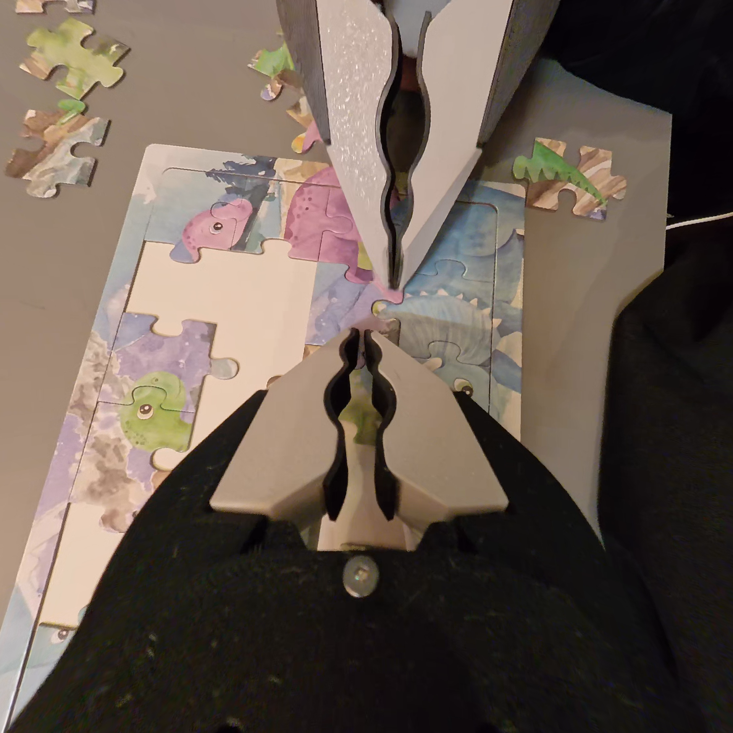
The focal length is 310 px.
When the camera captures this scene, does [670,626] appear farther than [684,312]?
No

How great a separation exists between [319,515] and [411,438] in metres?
0.03

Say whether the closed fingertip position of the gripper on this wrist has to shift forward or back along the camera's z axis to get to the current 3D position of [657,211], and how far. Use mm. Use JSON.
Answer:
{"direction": "forward", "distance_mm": 21}

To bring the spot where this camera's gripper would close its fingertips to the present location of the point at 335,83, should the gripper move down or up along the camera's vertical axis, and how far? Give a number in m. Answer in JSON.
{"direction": "up", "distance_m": 0.087}

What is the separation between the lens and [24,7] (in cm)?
19.3

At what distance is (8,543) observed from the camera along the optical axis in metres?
0.14

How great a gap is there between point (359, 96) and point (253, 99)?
11.6cm

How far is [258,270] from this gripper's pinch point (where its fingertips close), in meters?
0.07

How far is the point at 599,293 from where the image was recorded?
0.538ft

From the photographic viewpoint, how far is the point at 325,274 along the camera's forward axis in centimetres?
16.3

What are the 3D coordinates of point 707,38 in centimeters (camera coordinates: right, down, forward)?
(17.3, -16.6, 15.6)

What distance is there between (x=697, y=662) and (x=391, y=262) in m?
0.19

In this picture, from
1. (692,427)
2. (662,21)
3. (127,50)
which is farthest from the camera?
(127,50)

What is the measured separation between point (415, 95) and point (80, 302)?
22.2 centimetres

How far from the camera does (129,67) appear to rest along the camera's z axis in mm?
187

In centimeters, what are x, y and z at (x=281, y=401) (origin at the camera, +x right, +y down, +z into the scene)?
(-2.6, 1.1, 9.3)

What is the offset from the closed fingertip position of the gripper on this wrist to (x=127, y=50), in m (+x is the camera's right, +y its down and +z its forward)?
(-0.147, -0.179, 0.036)

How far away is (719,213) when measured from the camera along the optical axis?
0.17 meters

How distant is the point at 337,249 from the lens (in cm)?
16.6

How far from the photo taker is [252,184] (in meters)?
0.17

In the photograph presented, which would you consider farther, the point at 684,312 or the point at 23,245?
the point at 23,245

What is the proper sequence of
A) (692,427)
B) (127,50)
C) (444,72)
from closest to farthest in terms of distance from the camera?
(444,72), (692,427), (127,50)

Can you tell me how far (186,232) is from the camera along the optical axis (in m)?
0.17

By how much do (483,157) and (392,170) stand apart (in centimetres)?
8.9

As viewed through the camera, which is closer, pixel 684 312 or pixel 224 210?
pixel 684 312

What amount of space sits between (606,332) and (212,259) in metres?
0.21

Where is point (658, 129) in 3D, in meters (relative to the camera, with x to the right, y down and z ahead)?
(0.175, -0.142, 0.184)
